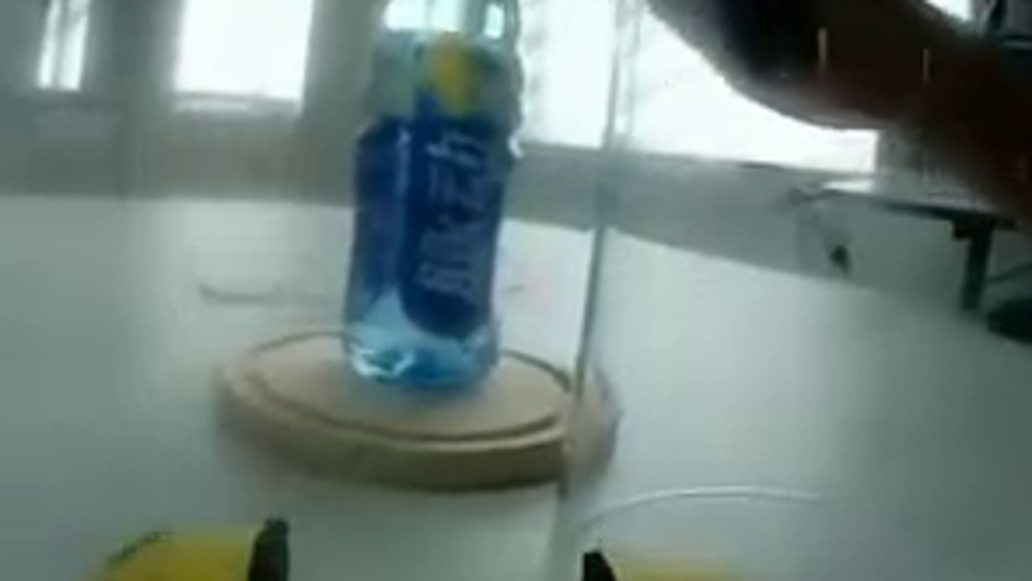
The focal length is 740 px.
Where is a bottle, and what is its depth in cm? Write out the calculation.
Position in the image: (432, 166)
Edges: (359, 149), (512, 164)
Span in the image = √((512 − 359)² + (164 − 149)²) = 154 px
Physical span ≈ 6.5 cm
Depth = focal length × physical span ÷ span in the image = 740 × 6.5 ÷ 154 = 31.2 cm
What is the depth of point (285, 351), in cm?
34.6
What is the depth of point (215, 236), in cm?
81.9
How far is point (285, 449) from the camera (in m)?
0.271
